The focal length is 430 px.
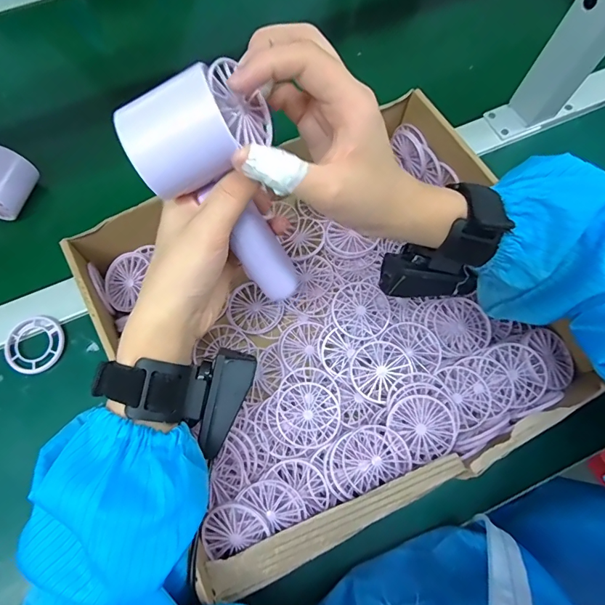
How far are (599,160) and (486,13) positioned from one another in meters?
0.37

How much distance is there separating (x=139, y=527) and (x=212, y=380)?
0.306 feet

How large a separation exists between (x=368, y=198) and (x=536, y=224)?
11.3 centimetres

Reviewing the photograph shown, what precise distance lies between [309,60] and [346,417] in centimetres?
26.2

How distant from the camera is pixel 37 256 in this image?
464mm

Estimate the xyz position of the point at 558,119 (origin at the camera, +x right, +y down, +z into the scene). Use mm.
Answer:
(286, -206, 506)

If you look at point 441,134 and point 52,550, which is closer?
point 52,550

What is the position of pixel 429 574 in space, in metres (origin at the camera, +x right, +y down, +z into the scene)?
(0.082, 0.178, 0.284)

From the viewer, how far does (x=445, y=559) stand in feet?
0.97

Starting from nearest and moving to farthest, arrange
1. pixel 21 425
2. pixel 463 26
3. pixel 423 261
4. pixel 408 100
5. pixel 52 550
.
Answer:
pixel 52 550
pixel 423 261
pixel 21 425
pixel 408 100
pixel 463 26

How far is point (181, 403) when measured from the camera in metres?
0.27

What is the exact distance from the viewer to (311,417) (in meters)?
0.34

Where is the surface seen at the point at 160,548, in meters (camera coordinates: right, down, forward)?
(-0.073, 0.126, 0.212)

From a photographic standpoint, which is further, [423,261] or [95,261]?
[95,261]

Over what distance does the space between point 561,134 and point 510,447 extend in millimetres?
409

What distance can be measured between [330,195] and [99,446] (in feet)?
0.62

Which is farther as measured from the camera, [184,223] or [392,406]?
[392,406]

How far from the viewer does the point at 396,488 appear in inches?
11.73

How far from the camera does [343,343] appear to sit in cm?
37.2

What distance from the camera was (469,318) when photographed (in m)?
0.39

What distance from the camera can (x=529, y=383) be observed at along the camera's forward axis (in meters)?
0.36

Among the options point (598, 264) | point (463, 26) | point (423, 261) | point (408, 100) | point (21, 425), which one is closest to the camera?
point (598, 264)

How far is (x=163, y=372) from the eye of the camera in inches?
9.60
